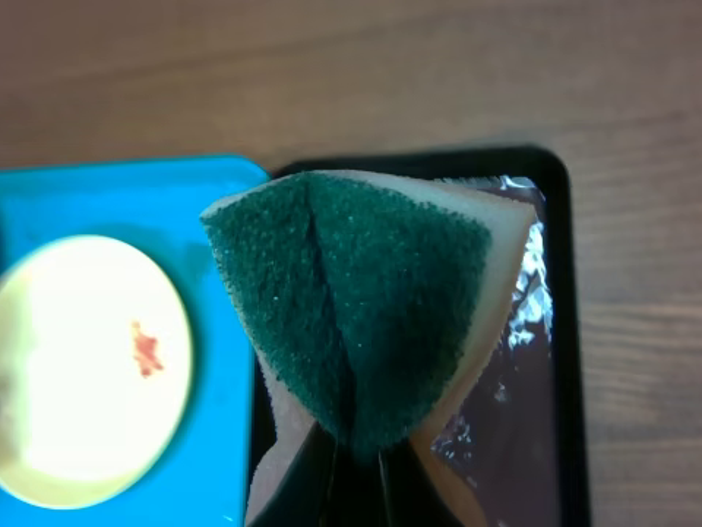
[INFO] side offset from the fingertips to the plate at (78, 349): 8.3 inches left
[INFO] lateral and vertical TCP move to the dark green sponge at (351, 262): 0.0 inches left / 1.4 inches up
[INFO] the tray at (136, 202) left/right from fingers: 6.9 inches left
[INFO] forward TCP travel left to the tray at (136, 202): 11.3 inches
